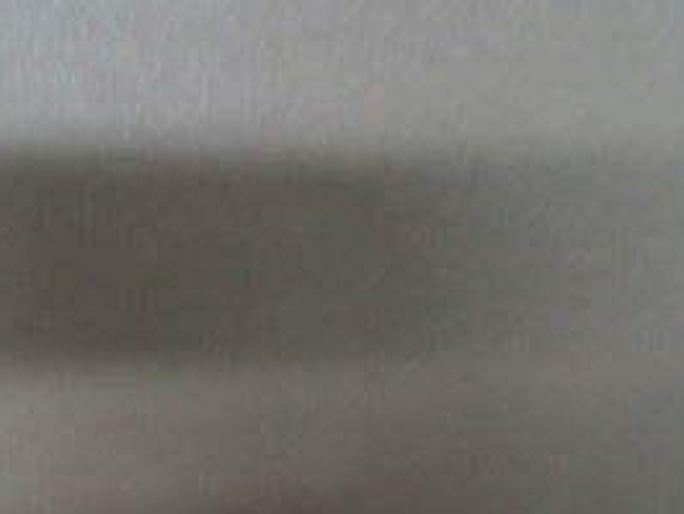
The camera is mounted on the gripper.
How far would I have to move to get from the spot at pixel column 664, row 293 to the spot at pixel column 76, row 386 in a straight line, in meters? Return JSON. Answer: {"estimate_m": 0.088}
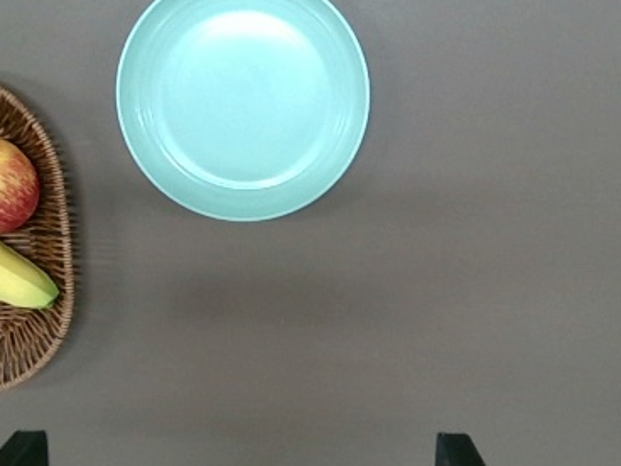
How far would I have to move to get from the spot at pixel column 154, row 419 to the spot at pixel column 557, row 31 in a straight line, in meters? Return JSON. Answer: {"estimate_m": 0.484}
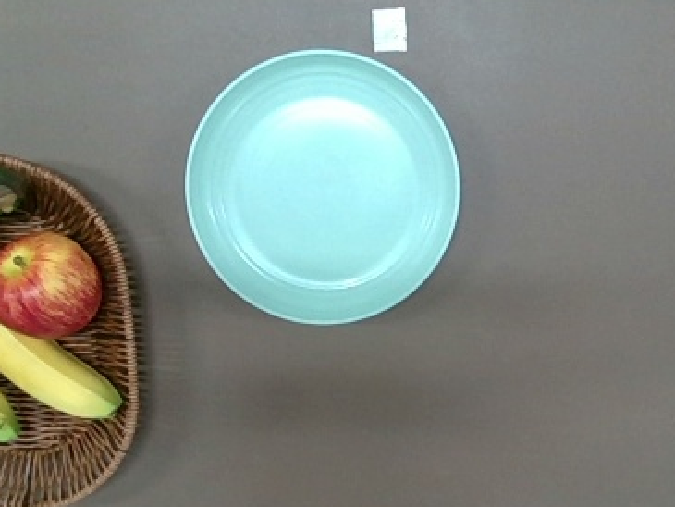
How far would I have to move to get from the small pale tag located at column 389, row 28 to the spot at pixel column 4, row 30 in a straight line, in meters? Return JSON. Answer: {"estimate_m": 0.280}
